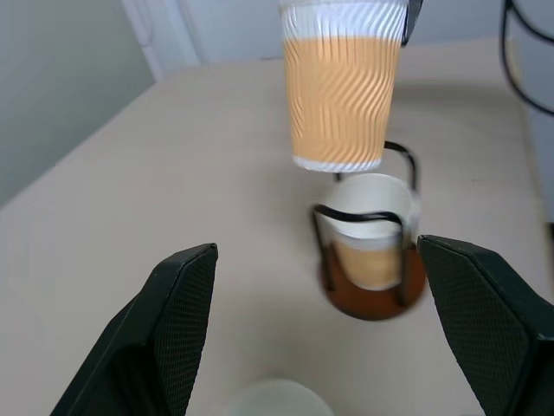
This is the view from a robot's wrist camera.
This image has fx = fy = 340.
[request] Which is the more faraway one, the spot at (536, 218) or the spot at (318, 144)?
[reply] Farther: the spot at (536, 218)
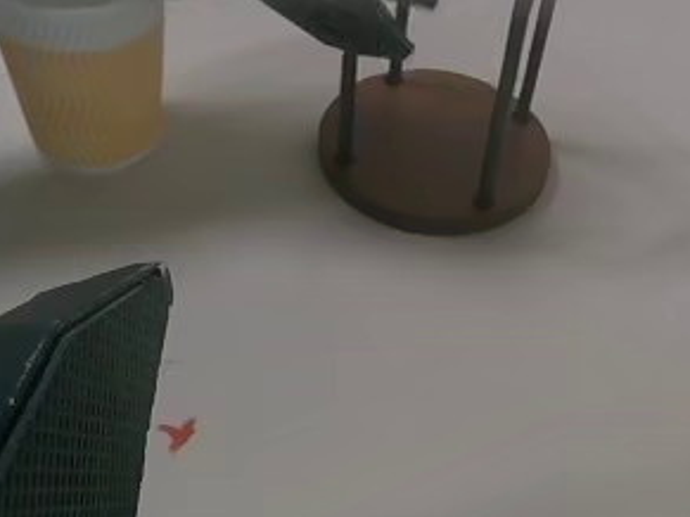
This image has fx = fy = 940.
[request] Which is the more faraway one, the spot at (409, 1) or the spot at (43, 480)?
[reply] Farther: the spot at (409, 1)
